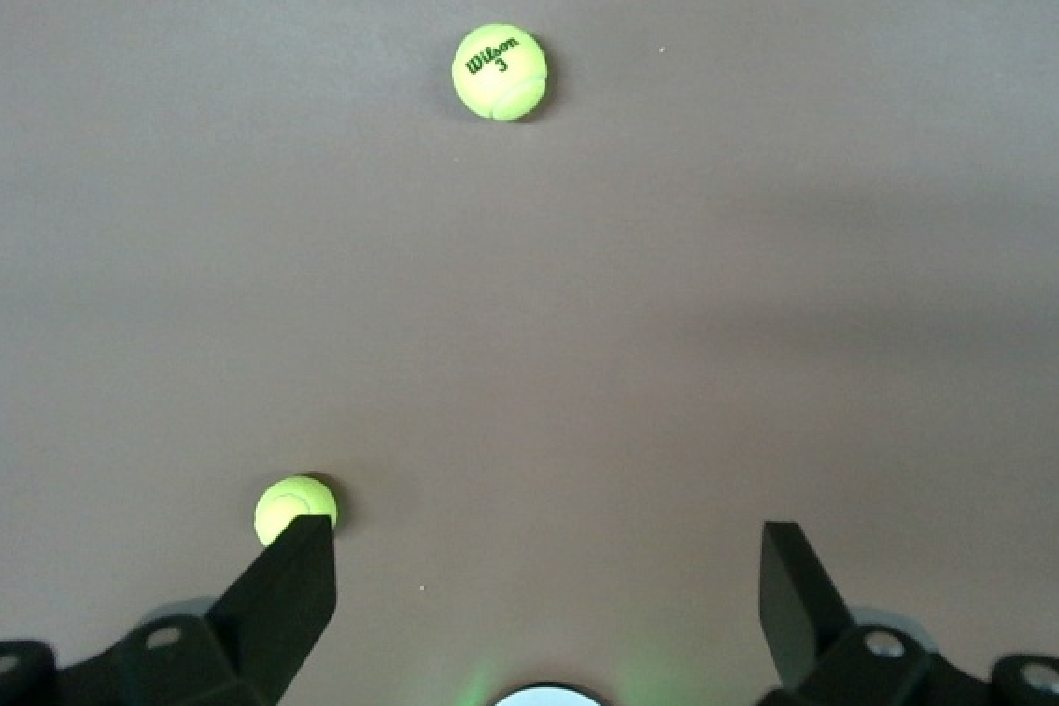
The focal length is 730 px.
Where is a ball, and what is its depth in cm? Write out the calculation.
Pixel: (499, 70)
Edge pixels: (452, 72), (546, 72)
Apparent span = 546 - 452 = 94 px
True span ≈ 6.7 cm
Depth = focal length * true span / apparent span = 730 * 6.7 / 94 = 52.0 cm
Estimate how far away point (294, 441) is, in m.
0.654
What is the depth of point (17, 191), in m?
0.608
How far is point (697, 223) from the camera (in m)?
0.591
